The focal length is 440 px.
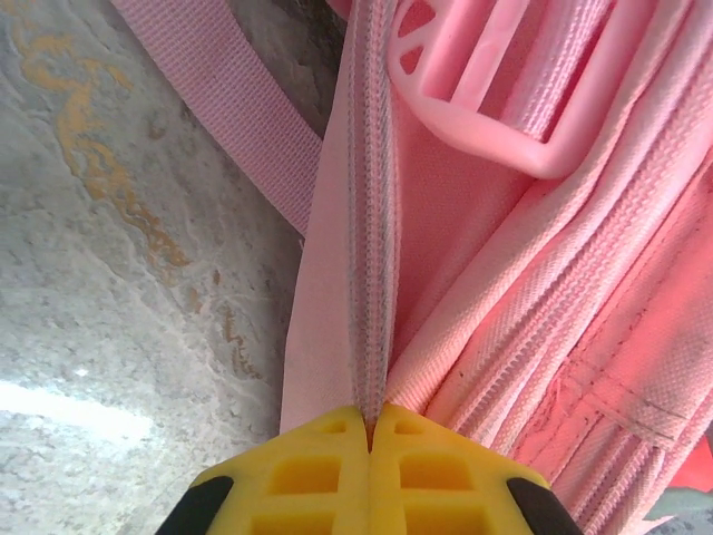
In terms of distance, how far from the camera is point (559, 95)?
8.1 centimetres

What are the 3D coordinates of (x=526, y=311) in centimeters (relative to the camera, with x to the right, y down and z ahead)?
(3.5, 0.9, 8.9)

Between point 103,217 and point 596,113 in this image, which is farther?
point 103,217

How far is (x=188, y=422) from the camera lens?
0.479 ft

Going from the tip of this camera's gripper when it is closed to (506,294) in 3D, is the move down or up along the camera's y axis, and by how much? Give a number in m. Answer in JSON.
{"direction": "up", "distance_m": 0.029}

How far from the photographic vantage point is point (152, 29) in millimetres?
102

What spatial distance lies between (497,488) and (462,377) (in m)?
0.03

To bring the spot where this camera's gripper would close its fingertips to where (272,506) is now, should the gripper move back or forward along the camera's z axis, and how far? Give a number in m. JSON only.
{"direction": "back", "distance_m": 0.035}

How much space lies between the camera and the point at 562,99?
81 millimetres

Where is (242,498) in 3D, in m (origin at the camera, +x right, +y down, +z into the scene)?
(-0.015, 0.031, 0.059)

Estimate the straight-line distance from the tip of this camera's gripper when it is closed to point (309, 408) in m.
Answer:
0.03

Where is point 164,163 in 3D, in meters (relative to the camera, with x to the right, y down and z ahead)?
(-0.050, -0.027, 0.115)

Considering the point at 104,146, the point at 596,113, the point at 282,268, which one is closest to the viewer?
the point at 596,113

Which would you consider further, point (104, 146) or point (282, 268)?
point (282, 268)

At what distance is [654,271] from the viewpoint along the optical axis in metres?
0.10

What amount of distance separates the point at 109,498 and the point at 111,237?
3.30 inches

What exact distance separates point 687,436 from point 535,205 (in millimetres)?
64

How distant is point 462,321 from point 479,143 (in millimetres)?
35

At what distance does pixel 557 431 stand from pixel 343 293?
0.07 m

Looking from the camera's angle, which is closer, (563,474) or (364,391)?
(364,391)

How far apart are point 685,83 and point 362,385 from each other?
80mm

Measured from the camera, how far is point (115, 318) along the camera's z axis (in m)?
0.12

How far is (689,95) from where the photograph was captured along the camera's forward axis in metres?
0.08

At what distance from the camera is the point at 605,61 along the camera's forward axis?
0.261 ft

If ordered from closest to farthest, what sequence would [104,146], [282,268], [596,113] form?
[596,113] < [104,146] < [282,268]

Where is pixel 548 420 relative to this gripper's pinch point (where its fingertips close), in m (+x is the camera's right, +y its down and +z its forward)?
(0.049, 0.005, 0.020)

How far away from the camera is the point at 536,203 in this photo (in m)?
0.09
